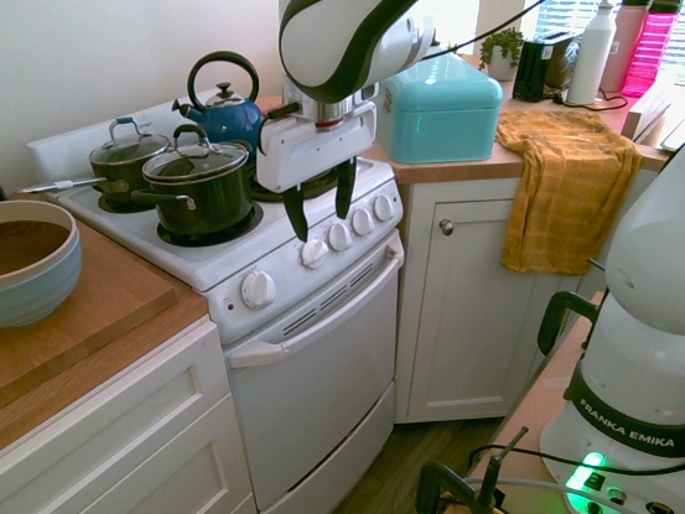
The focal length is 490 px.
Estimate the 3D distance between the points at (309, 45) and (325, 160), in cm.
22.0
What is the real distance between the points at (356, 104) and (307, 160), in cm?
9.1
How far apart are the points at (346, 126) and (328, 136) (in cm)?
3.4
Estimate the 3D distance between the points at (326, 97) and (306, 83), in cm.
2.3
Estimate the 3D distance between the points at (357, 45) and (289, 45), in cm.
6.7
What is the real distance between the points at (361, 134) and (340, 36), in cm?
26.2
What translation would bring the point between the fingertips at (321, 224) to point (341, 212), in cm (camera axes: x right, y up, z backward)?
3.1, 2.0, -1.7
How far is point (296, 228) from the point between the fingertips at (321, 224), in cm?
5.1
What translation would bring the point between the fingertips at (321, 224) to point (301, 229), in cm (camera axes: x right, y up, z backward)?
-3.0, -1.1, 4.3
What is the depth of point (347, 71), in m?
0.439
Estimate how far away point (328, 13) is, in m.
0.420
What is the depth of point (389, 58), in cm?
47.3
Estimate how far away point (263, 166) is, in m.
0.601
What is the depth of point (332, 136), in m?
0.644
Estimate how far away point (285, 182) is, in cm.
61.3
